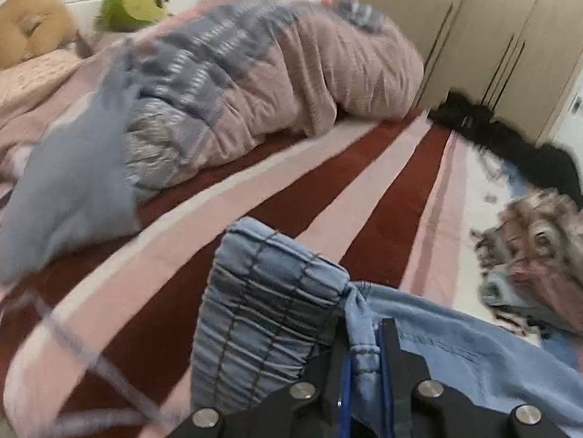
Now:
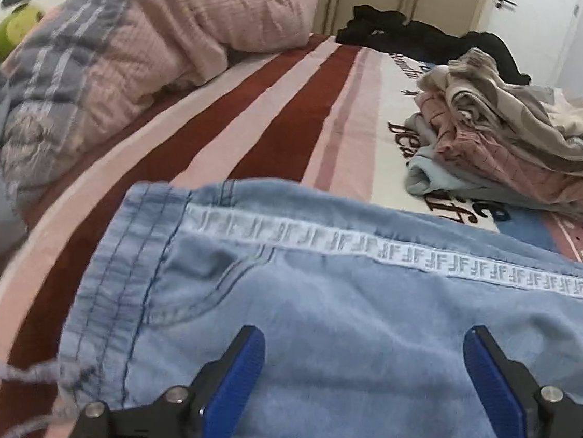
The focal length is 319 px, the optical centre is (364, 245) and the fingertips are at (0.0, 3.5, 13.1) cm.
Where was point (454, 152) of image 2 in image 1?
[523, 277]
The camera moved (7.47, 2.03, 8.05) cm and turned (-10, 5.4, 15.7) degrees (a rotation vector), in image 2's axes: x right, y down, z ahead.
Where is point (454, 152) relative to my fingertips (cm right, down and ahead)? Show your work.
Same point in image 1: (523, 277)
Lens distortion: too large to triangulate
Estimated depth ≈ 32.5 cm
Right of the camera ≈ 9.7 cm
Down from the camera ≈ -10.0 cm
Offset = (right, down, depth) - fingertips = (9.7, -10.0, 32.5) - (0.0, 3.5, 13.1) = (9.7, -13.5, 19.4) cm
Would closing now pinch that exact spot? no
